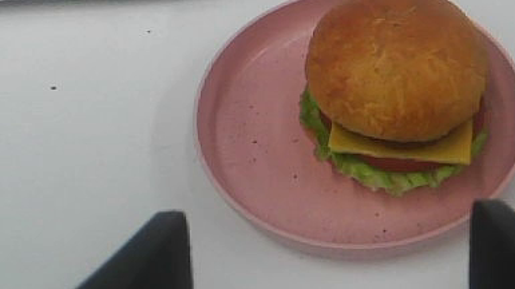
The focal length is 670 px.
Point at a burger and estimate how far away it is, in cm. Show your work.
Location: (396, 58)
Opposite edges: (305, 88), (483, 92)
Size in pixels = √((483 − 305)² + (92 − 88)²) = 178 px
Actual size ≈ 9.6 cm
Distance = focal length × actual size ÷ size in pixels = 670 × 9.6 ÷ 178 = 36.1 cm
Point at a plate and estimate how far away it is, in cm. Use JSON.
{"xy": [254, 145], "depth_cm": 42.6}
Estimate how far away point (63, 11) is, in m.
0.530
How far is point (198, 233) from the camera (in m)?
0.399
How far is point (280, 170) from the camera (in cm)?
41.1
